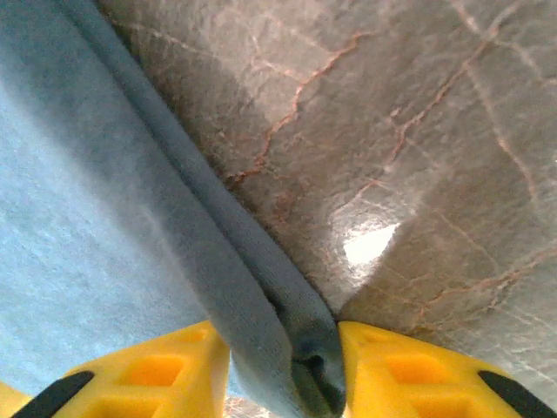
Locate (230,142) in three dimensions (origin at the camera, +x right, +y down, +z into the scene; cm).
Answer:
(-1.1, -1.3, 7.0)

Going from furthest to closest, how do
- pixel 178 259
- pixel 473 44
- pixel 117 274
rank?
pixel 117 274
pixel 178 259
pixel 473 44

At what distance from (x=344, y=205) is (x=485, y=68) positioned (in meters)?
0.033

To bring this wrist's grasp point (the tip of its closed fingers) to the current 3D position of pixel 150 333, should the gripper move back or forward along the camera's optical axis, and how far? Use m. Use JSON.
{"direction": "forward", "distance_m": 0.022}

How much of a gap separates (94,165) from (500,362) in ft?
0.321

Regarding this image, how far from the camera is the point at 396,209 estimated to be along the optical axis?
0.065 meters

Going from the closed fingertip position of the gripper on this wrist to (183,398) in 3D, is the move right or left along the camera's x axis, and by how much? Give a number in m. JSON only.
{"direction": "left", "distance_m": 0.017}

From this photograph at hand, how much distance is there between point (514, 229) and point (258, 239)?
0.049 meters

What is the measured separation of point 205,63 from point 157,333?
0.091m

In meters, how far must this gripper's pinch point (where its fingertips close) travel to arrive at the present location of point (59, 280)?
0.084

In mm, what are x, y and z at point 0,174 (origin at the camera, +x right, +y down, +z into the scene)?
(-79, -9, 94)

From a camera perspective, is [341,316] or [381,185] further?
[341,316]

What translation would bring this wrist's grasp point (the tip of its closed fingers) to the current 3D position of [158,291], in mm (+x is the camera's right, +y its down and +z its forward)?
(-36, -10, 6)

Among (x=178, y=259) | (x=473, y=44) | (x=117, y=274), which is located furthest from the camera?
(x=117, y=274)

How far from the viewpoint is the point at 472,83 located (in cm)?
4.9

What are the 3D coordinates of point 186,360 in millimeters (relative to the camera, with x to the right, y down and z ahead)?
(-19, 31, 68)

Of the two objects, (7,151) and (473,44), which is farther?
(7,151)

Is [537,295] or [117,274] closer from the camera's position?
[537,295]

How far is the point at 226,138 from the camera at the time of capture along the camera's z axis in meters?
0.070

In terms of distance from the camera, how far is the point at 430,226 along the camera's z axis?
0.212 feet

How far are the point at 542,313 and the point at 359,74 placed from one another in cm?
5.9

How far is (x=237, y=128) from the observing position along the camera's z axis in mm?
67

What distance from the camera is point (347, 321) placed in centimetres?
8.6

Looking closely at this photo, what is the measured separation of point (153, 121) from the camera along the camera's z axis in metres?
0.067

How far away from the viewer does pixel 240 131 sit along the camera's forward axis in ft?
0.221

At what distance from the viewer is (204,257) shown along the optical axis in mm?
69

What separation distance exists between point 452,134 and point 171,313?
9.0 centimetres
